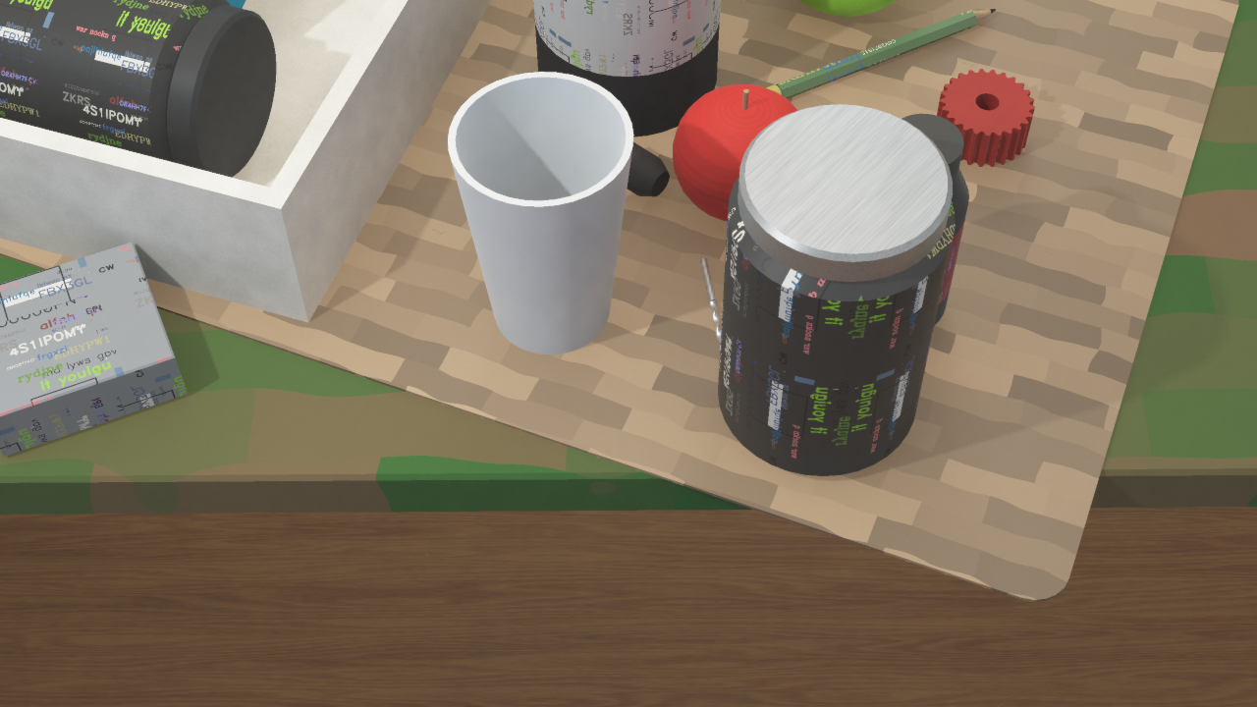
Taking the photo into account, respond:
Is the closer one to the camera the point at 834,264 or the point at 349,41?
the point at 834,264

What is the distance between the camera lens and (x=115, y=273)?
2.512 feet

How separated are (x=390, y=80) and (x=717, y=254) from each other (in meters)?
0.17

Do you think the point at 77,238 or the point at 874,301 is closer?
the point at 874,301

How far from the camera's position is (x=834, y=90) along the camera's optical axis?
0.87 meters

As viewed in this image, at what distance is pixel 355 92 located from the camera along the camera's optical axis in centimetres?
76.8

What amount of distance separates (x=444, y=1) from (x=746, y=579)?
76.3 centimetres

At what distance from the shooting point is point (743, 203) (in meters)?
0.64

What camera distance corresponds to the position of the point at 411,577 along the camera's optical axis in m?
1.50

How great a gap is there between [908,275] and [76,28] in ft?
1.26

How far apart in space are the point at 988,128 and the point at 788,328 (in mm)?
220

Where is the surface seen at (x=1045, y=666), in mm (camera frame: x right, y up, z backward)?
(338, -253, -1441)

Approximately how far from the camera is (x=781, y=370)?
678mm

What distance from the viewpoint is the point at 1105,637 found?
145.7 centimetres

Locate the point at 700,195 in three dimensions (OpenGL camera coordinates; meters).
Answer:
(0.032, 0.070, -0.789)

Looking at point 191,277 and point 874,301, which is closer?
point 874,301

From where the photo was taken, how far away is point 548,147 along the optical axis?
0.75 meters
